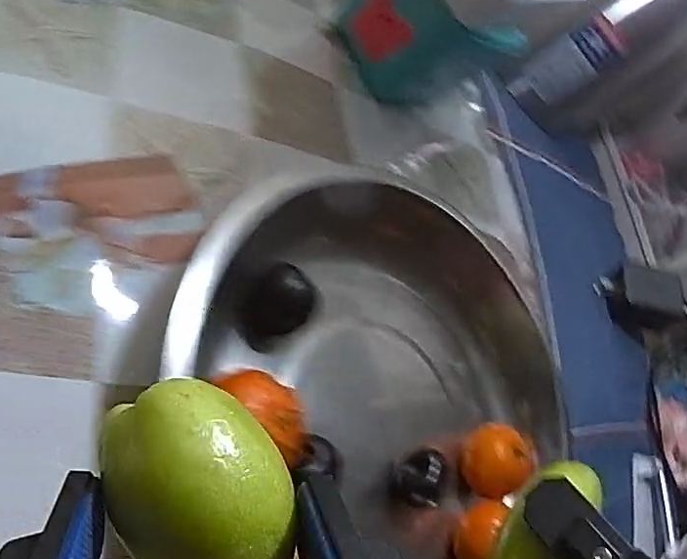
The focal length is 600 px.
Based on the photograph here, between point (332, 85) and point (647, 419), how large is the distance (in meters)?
0.382

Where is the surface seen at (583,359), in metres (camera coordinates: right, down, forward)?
(0.179, 0.054, 0.416)

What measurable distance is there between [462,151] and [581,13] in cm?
19.0

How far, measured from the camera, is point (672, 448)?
45.4 centimetres

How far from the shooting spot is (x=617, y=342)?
1.542 ft

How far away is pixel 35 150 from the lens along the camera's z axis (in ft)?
0.661

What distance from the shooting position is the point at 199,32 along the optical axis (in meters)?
0.281

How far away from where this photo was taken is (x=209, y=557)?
0.097 metres

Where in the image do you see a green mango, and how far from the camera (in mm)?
[200,512], 96 mm

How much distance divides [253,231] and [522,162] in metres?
0.309

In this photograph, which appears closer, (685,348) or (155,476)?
(155,476)

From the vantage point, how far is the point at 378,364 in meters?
0.277

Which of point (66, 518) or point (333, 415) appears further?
point (333, 415)

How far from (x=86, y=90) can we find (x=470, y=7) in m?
0.192

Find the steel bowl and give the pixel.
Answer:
(515,278)

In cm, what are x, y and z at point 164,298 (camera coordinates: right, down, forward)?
(-6.7, 0.7, 21.7)

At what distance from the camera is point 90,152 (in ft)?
0.712

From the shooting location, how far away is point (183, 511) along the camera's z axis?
0.096 m

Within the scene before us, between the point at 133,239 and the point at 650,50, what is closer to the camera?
the point at 133,239
